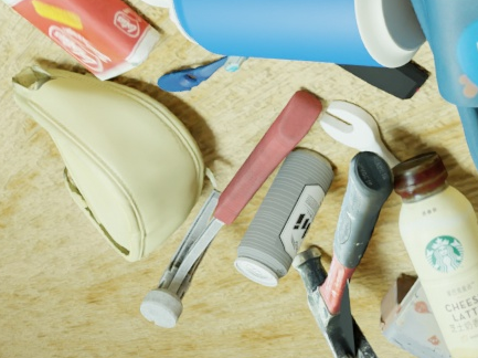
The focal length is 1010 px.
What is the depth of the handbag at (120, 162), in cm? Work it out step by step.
Edge pixels: (26, 67), (165, 242)
Physical size parallel to the image plane: about 20.5 cm
Size in the image = sqrt((165 - 26)^2 + (242 - 67)^2) = 223 px
Depth = focal length * physical size / size in the image = 1010 * 20.5 / 223 = 92.8 cm
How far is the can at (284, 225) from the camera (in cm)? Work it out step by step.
Edge pixels: (318, 152), (253, 281)
Physical size parallel to the image plane: about 11.6 cm
Size in the image = sqrt((318 - 253)^2 + (281 - 152)^2) = 144 px
Depth = focal length * physical size / size in the image = 1010 * 11.6 / 144 = 81.4 cm
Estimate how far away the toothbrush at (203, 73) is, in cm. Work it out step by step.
Edge pixels: (156, 83), (245, 59)
Physical size parallel to the image plane: about 7.1 cm
Size in the image = sqrt((245 - 156)^2 + (83 - 59)^2) = 92 px
Depth = focal length * physical size / size in the image = 1010 * 7.1 / 92 = 77.9 cm
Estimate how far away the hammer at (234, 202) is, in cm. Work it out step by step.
Edge pixels: (308, 92), (150, 322)
Physical size parallel to the image plane: about 23.6 cm
Size in the image = sqrt((308 - 150)^2 + (322 - 92)^2) = 279 px
Depth = focal length * physical size / size in the image = 1010 * 23.6 / 279 = 85.4 cm
